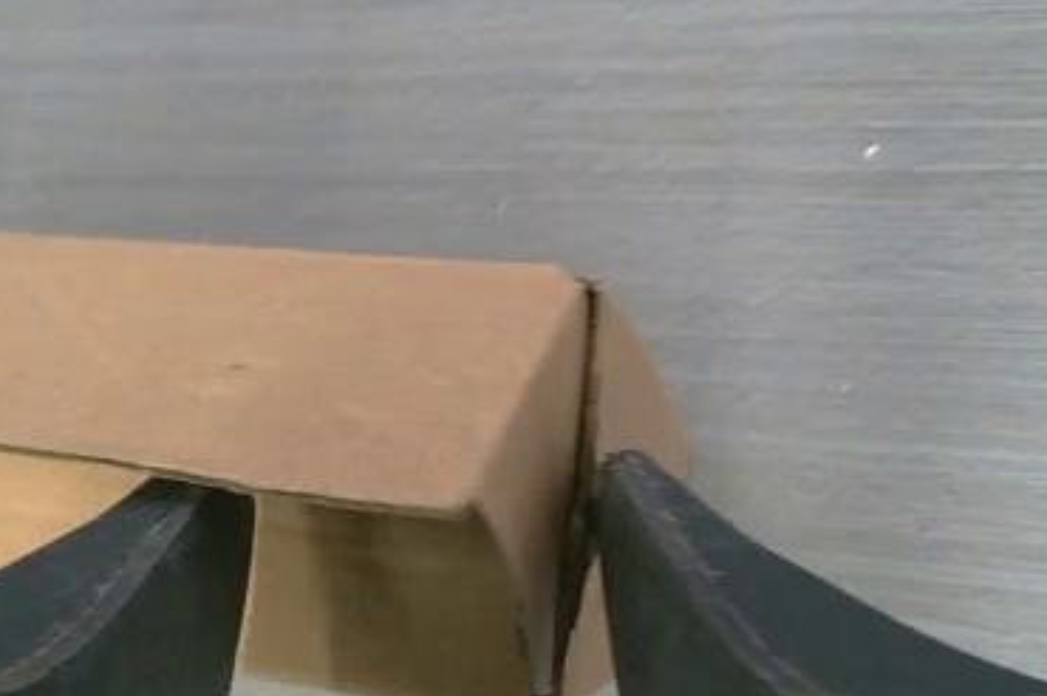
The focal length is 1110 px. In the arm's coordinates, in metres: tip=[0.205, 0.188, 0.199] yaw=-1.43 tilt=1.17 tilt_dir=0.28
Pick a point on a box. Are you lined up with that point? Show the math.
Box: at (100, 369)
Going straight down, the gripper lands at: (422, 472)
Error right in the image ≈ -0.038 m
Error up in the image ≈ 0.011 m
Image right, in the arm's axes = (cos(yaw), sin(yaw)) = (cos(-1.43), sin(-1.43)) = (0.140, -0.990)
Image up, in the arm's axes = (-sin(yaw), cos(yaw)) = (0.990, 0.140)
Move = error right · image right + error up · image up = -0.038 · (0.140, -0.990) + 0.011 · (0.990, 0.140) = (0.006, 0.039) m
Goal = tip + move = (0.205, 0.188) + (0.006, 0.039) = (0.211, 0.227) m
Length of the move = √(0.006² + 0.039²) = 0.039 m
Lined up (within 0.02 m)? 0.039 ≥ 0.02, so no
